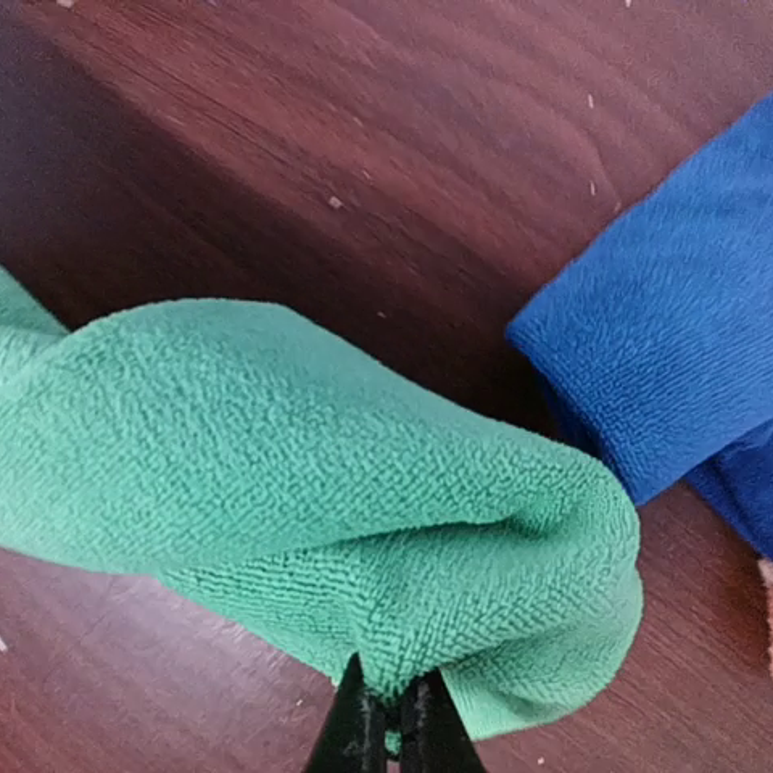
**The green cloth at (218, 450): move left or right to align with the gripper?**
right

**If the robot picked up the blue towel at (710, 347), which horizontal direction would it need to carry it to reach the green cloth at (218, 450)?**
left

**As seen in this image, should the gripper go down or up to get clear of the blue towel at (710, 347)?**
down

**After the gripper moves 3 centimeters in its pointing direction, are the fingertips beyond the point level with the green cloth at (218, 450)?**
yes

